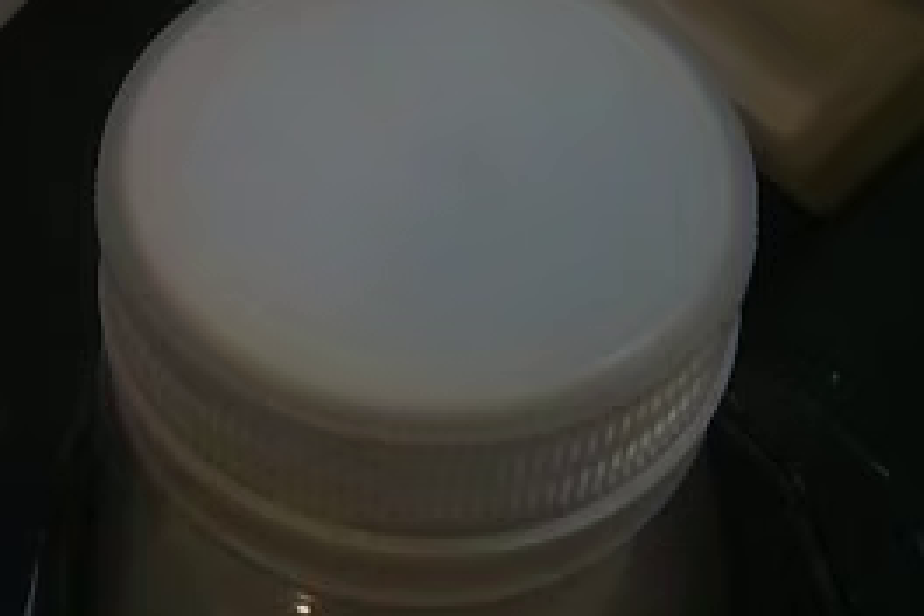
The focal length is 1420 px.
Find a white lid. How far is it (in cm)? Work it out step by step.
Position in the image: (432, 194)
Edge pixels: (103, 239), (750, 239)
Span in pixels = 750 − 103 = 647 px
Actual span ≈ 3.4 cm
Depth = focal length × actual span ÷ span in pixels = 1420 × 3.4 ÷ 647 = 7.5 cm
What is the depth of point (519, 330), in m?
0.068
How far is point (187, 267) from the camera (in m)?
0.071
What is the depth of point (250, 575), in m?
0.076
